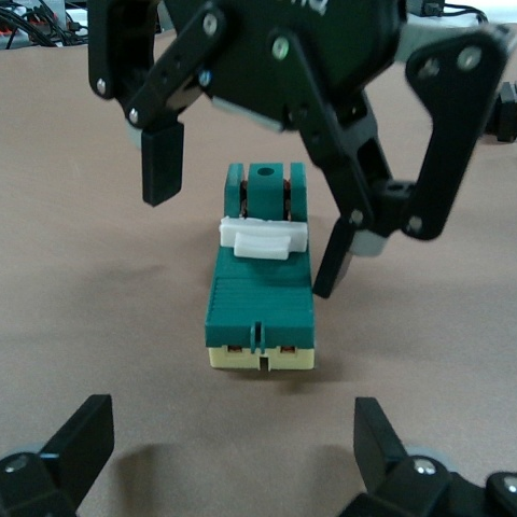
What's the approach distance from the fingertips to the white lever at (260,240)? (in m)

About 0.020 m

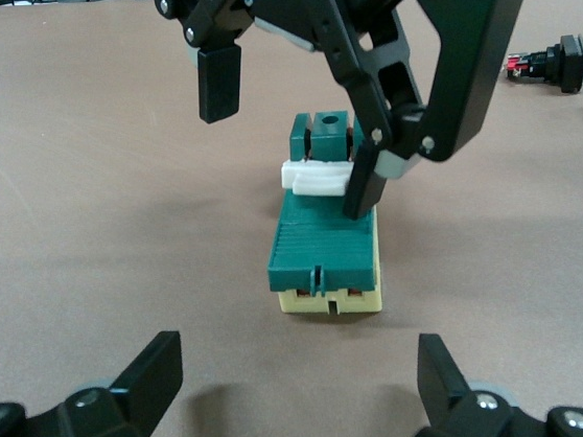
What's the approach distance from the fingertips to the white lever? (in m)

About 0.024 m

